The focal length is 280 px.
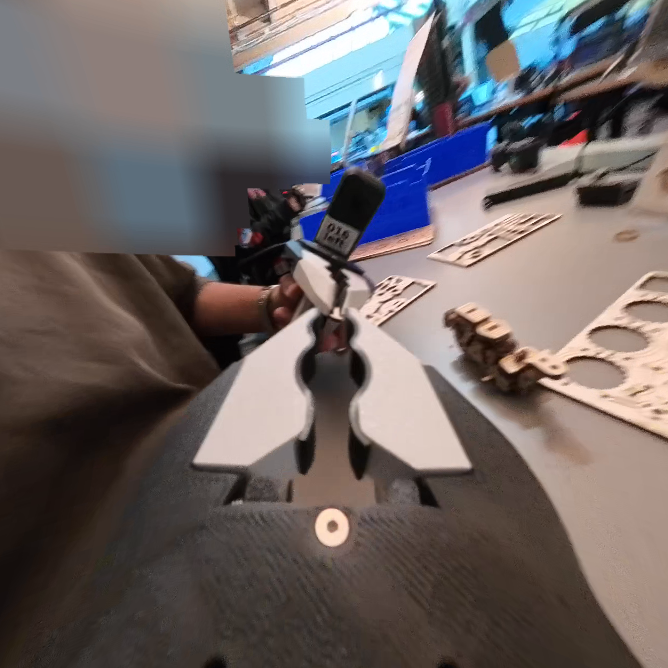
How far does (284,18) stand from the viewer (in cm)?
440.7

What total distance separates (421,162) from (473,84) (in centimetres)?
462.4

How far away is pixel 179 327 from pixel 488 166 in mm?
973

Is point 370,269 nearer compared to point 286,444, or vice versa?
point 286,444

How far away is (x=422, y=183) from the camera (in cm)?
52.8

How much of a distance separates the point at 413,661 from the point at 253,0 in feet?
22.162

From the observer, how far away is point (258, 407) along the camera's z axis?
0.256 ft

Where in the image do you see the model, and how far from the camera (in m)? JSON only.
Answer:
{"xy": [488, 347], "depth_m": 0.207}

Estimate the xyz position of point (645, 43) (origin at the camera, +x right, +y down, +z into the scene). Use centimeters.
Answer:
(35.8, -33.4, 32.2)

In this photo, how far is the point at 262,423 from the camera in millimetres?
73

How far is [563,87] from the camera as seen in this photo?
5.688 ft

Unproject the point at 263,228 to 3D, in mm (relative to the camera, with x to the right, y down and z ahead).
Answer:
(-304, -453, 1203)

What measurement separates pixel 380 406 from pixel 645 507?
0.154 meters

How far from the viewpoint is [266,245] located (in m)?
1.266

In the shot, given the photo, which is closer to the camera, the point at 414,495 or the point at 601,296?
the point at 414,495

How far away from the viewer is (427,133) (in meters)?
3.716

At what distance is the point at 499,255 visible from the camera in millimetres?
381
